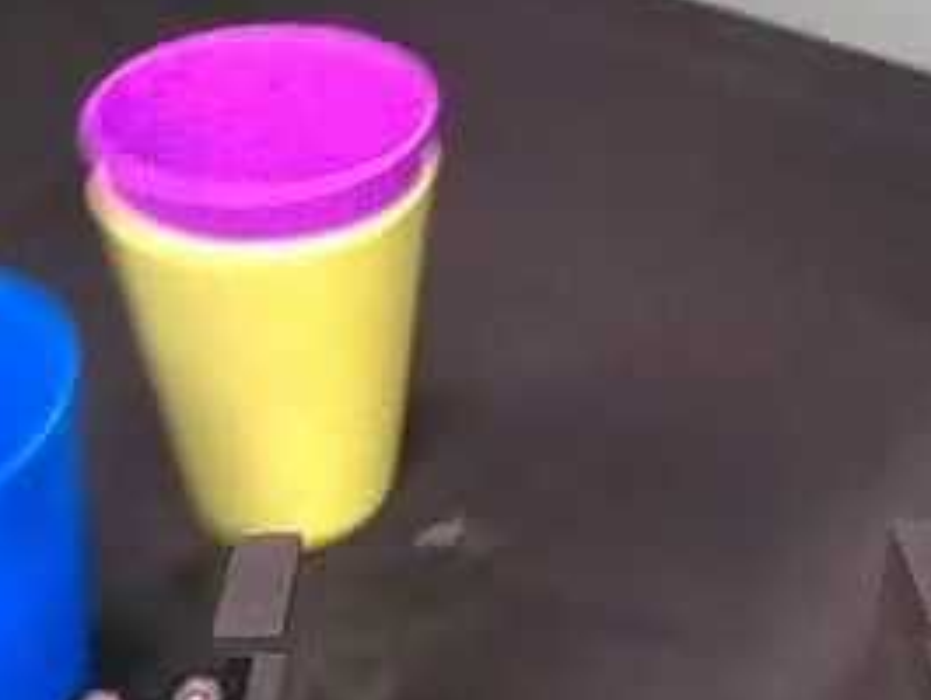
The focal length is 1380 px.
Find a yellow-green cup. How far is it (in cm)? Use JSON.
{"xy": [208, 229], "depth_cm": 23.2}
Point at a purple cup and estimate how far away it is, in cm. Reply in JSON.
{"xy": [257, 134], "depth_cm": 28.5}
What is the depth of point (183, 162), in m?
0.276
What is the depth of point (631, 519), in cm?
29.9
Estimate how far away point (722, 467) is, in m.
0.314
